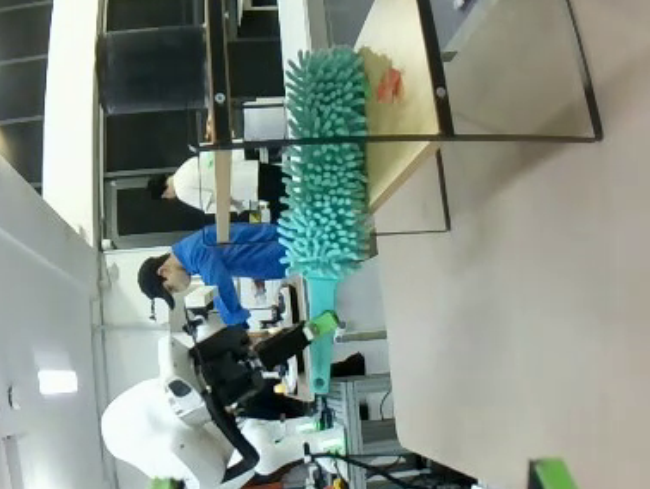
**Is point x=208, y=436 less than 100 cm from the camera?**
Yes

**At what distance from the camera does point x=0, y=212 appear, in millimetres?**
3484 mm

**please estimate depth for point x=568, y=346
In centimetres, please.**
59.1 cm

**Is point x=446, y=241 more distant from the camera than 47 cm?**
Yes

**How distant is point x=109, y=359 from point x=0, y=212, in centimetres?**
253.7 cm

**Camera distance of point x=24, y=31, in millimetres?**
5496 mm

